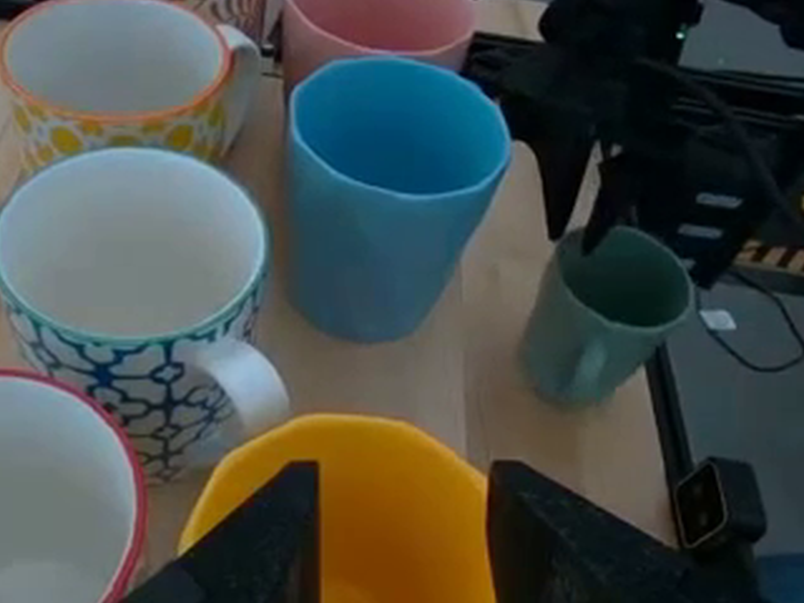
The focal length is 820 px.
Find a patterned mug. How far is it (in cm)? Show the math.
Position in the image: (129, 229)
Opposite edges: (26, 356), (264, 260)
Size in the image = √((264 - 26)² + (356 - 260)²) = 257 px
Actual size ≈ 7.8 cm
Distance = focal length × actual size / size in the image = 820 × 7.8 / 257 = 24.9 cm
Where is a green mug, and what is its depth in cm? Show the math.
Position in the image: (616, 290)
Opposite edges: (531, 381), (655, 242)
Size in the image = √((655 - 531)² + (381 - 242)²) = 186 px
Actual size ≈ 11.9 cm
Distance = focal length × actual size / size in the image = 820 × 11.9 / 186 = 52.5 cm
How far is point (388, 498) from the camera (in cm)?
24.9
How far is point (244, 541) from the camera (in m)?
0.080
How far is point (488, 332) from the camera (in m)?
0.590
